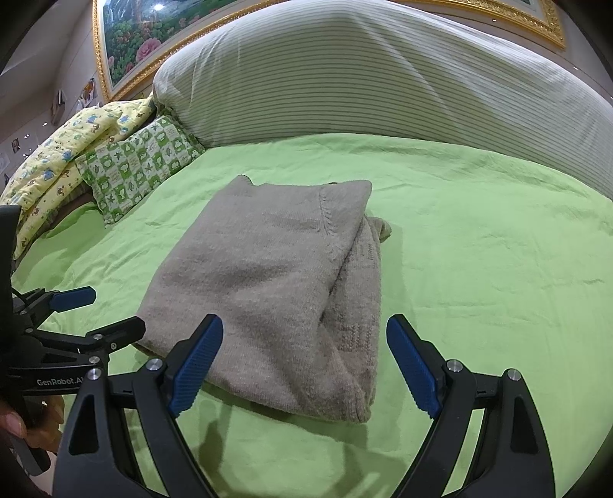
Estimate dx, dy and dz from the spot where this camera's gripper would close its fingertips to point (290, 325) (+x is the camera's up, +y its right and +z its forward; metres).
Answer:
(-0.009, -0.009, 0.014)

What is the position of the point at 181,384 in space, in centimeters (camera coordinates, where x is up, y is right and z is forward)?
(-4.5, -4.2, 6.4)

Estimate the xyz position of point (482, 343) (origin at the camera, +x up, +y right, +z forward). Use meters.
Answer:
(-0.080, 0.160, 0.153)

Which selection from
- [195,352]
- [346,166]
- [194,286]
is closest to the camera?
[195,352]

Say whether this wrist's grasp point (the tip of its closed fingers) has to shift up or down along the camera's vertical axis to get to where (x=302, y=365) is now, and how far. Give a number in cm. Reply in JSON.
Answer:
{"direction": "down", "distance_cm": 3.0}

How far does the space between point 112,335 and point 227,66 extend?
54.8 centimetres

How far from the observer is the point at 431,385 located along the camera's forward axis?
0.060 m

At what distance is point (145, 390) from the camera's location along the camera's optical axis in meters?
0.052

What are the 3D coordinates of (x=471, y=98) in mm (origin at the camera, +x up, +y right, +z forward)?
(279, 304, 271)

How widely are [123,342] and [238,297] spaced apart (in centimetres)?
9.7

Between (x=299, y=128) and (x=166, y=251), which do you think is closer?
(x=166, y=251)

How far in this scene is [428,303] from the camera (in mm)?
195

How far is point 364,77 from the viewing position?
0.331 meters

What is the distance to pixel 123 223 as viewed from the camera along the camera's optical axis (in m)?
0.417

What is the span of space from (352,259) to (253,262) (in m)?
0.082

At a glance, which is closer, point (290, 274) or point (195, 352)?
point (195, 352)

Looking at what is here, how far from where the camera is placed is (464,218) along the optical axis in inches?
10.41

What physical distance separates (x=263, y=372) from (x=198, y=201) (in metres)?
0.352

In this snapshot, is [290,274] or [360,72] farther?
[360,72]

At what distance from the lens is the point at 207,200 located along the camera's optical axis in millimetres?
389

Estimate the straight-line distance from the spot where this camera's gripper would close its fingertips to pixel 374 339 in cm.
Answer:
5.3

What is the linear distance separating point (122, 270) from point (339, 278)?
33.7 cm

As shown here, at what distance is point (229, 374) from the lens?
139 mm

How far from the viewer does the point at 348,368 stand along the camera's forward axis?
0.440 ft

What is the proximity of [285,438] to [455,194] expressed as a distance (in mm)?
373

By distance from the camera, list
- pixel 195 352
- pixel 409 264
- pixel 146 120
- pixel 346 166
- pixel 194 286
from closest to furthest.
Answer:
pixel 195 352 < pixel 194 286 < pixel 409 264 < pixel 346 166 < pixel 146 120

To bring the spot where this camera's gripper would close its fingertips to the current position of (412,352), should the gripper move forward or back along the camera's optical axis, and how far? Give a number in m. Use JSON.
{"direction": "back", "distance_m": 0.050}
